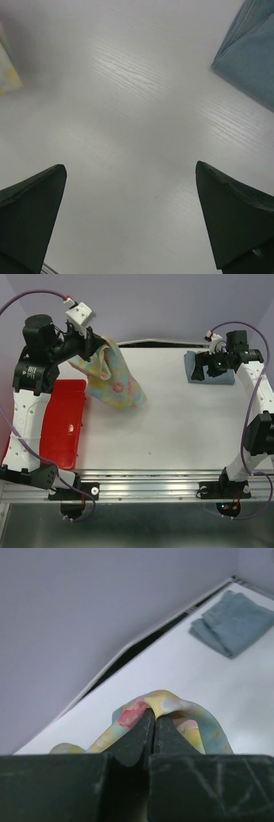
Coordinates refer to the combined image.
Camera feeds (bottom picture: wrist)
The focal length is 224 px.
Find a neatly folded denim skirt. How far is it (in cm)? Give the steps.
Location: (235, 622)
Endpoints: (216, 603), (252, 644)
Apparent size = √((252 - 216)² + (644 - 603)²) = 55 px
Actual size ≈ 19.5 cm
Depth = focal length · actual size / apparent size = 224 · 19.5 / 55 = 79.4 cm
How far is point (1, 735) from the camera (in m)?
0.597
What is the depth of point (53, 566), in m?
0.447
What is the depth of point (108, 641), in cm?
69.3
